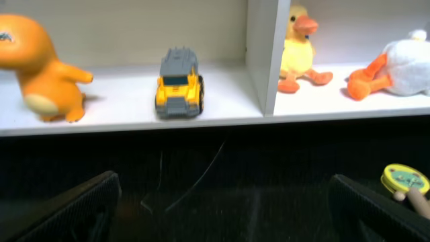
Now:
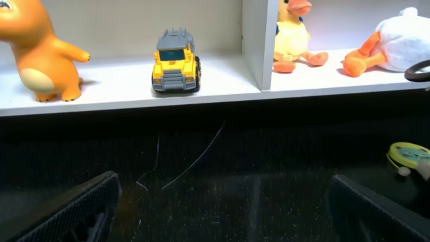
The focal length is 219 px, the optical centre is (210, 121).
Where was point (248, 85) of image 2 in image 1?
[251, 107]
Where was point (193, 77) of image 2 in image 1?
[196, 103]
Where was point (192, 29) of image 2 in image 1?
[195, 39]
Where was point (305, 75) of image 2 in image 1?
[309, 96]
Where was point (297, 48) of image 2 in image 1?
[302, 67]
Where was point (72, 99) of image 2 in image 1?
[76, 120]
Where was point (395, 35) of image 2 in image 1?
[401, 61]
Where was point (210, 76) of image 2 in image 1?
[213, 94]
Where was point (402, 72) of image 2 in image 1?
[406, 97]
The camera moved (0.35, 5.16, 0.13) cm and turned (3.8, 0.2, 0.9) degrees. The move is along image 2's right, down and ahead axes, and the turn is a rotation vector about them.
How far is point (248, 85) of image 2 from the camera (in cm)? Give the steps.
In image 1: (251, 107)
Lens distortion: small
Without the rotation = (251, 107) rotated by (-3.8, -0.2, -0.9) degrees = (250, 121)
Shift in y = 121 - 85 = 36 px
Pixels from centre = 121 - 121 = 0 px
Depth = (focal length * move down - pixels from centre * move ahead) / shift = (219 * 5.16 - 0 * 0.13) / 36 = (1130.04 - 0) / 36 = 1130.04 / 36 = 31.4 cm
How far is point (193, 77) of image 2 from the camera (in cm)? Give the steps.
In image 1: (196, 103)
Lens distortion: small
Without the rotation = (196, 103) rotated by (-3.8, -0.2, -0.9) degrees = (195, 118)
Shift in y = 118 - 77 = 41 px
Pixels from centre = 118 - 121 = -3 px
Depth = (focal length * move down - pixels from centre * move ahead) / shift = (219 * 5.16 - (-3) * 0.13) / 41 = (1130.04 - (-0.39)) / 41 = 1130.43 / 41 = 27.6 cm
